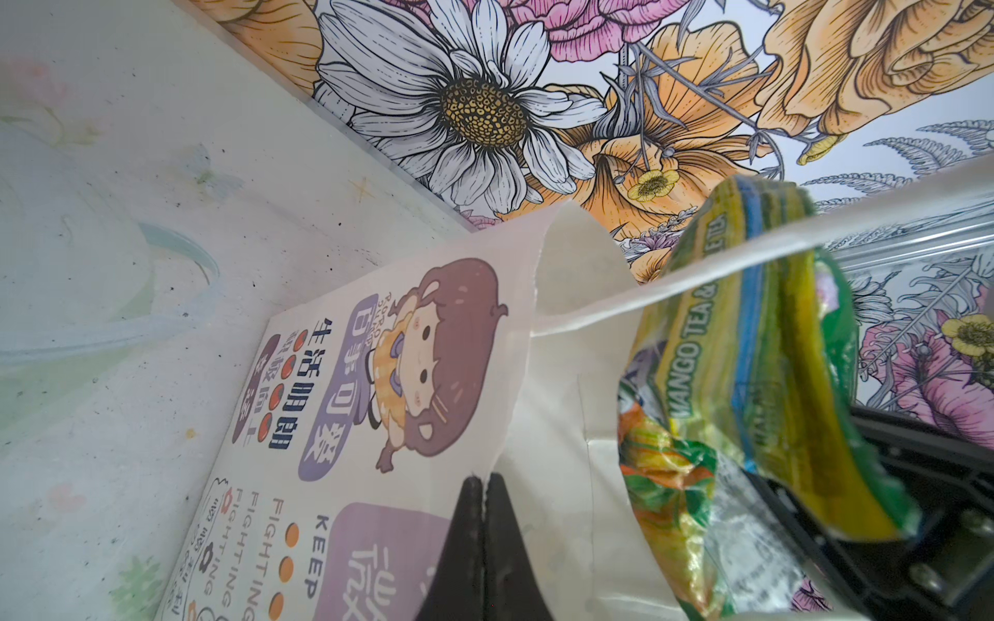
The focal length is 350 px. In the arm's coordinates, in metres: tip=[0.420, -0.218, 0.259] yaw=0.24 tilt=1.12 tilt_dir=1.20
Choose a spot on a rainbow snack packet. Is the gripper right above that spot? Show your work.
Rainbow snack packet: pixel (740, 376)
Going straight down, the gripper lands at: (398, 487)
Error right in the image ~ 0.028 m
Error up in the image ~ 0.028 m
Image right, in the arm's axes = (cos(yaw), sin(yaw)) = (cos(0.24), sin(0.24)) = (0.971, 0.238)
Image up, in the arm's axes = (-sin(yaw), cos(yaw)) = (-0.238, 0.971)
Move = error right * image right + error up * image up = 0.028 * (0.971, 0.238) + 0.028 * (-0.238, 0.971) = (0.021, 0.034) m
Target = tip + move = (0.420, -0.218) + (0.021, 0.034) = (0.441, -0.184) m
Distance to move = sqrt(0.021**2 + 0.034**2) = 0.040 m
Lined up (within 0.02 m)? 0.040 >= 0.02, so no
